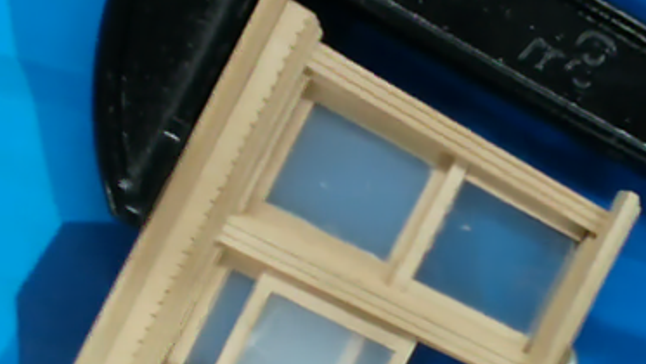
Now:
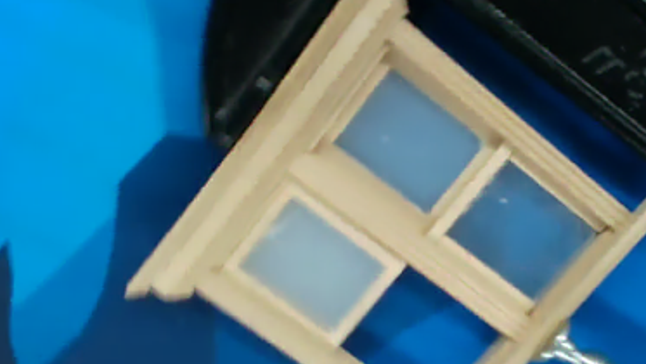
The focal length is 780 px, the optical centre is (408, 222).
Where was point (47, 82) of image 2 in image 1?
out of view
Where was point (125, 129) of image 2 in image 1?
[14, 232]
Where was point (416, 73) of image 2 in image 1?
[345, 101]
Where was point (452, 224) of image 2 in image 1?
[418, 265]
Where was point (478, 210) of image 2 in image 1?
[443, 244]
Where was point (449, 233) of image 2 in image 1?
[416, 276]
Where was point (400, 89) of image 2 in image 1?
[330, 123]
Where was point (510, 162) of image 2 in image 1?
[466, 181]
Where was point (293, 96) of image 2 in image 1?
[208, 150]
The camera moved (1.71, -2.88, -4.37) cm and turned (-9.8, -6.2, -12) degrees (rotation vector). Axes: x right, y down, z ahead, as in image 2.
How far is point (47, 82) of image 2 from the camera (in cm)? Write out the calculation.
In image 1: out of view, so can't triangulate
Depth ≈ 30.6 cm
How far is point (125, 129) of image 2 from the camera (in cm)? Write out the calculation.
In image 1: (14, 232)
Lens distortion: small
Corrected for the turn = (14, 232) rotated by (9.8, 6.2, 12) degrees = (128, 29)
Shift in y = 29 - 129 = -100 px
Pixels from centre = 29 - 222 = -193 px
Depth = (focal length × move down - pixels from centre × move ahead) / shift = (780 × (-2.88) - (-193) × (-4.37)) / (-100) = (-2246.4 - 843.41) / (-100) = -3089.81 / (-100) = 30.9 cm
